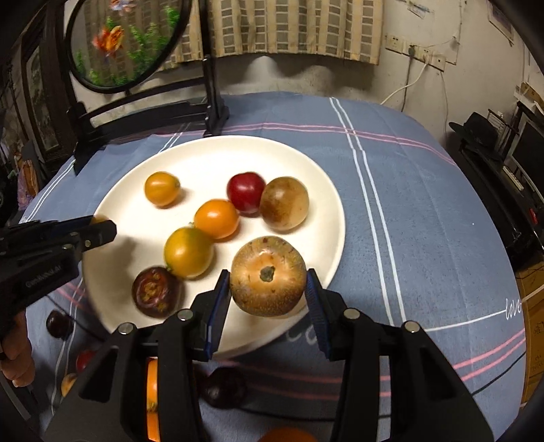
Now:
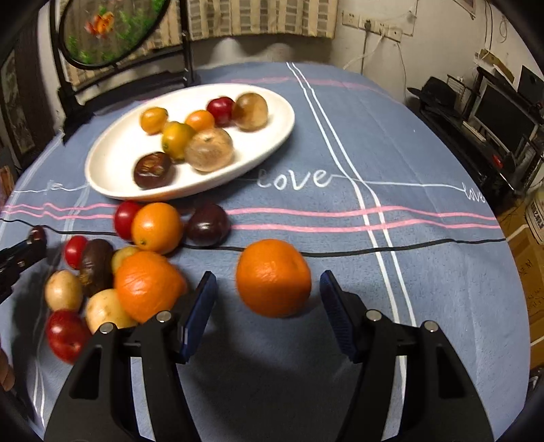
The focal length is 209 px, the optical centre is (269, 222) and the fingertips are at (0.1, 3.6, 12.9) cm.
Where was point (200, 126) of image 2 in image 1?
[220, 227]
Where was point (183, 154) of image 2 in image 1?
[194, 274]
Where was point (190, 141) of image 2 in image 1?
[203, 256]
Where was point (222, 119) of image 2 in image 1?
[249, 208]
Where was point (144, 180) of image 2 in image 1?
[146, 310]
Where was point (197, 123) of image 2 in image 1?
[215, 223]
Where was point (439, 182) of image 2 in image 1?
[485, 312]
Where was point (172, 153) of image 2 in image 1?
[179, 274]
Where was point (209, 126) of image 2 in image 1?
[231, 227]
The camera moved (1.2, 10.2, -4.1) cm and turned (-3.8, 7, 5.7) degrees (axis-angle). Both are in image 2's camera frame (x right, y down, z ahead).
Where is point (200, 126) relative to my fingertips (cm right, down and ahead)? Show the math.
In image 1: (220, 227)
Lens distortion: too large to triangulate
Estimated depth: about 19.9 cm
Right of the camera: about -7.4 cm
Down from the camera: about -10.3 cm
Offset = (right, down, depth) - fingertips = (-7.4, -10.3, 19.9) - (0.1, 3.6, 12.9) = (-7.5, -13.9, 7.0) cm
Between the fingers? no
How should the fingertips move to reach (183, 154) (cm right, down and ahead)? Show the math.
In image 1: (194, 274)
Lens distortion: too large to triangulate
Estimated depth: about 18.2 cm
Right of the camera: about -8.2 cm
Down from the camera: about -6.5 cm
Offset = (right, down, depth) - fingertips = (-8.2, -6.5, 18.2) - (0.1, 3.6, 12.9) = (-8.3, -10.1, 5.3) cm
Between the fingers? no
